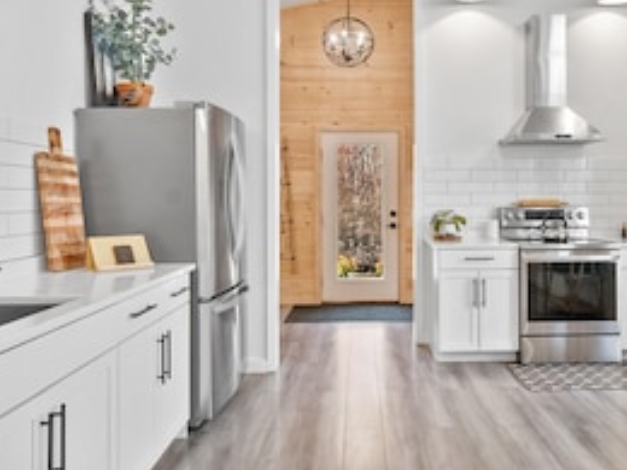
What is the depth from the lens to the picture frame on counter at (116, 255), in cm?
305.7
